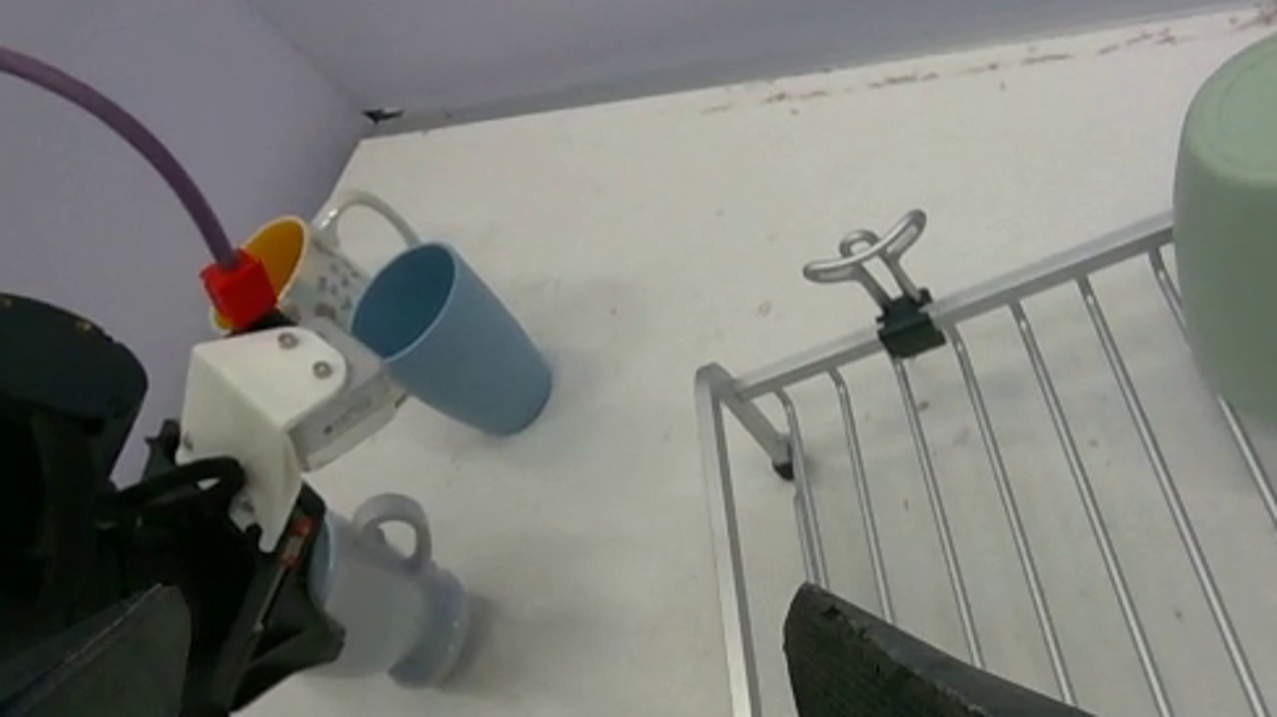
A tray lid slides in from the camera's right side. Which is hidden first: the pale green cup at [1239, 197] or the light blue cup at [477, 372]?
The pale green cup.
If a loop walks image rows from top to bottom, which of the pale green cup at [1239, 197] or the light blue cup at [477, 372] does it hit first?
The pale green cup.
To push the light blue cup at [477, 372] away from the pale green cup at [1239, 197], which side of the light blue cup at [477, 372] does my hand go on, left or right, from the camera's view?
Right.
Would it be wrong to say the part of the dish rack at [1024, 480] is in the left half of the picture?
Yes.
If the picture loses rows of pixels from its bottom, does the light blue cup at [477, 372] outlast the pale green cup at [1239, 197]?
No.
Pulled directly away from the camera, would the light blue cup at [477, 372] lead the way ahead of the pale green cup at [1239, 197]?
Yes.
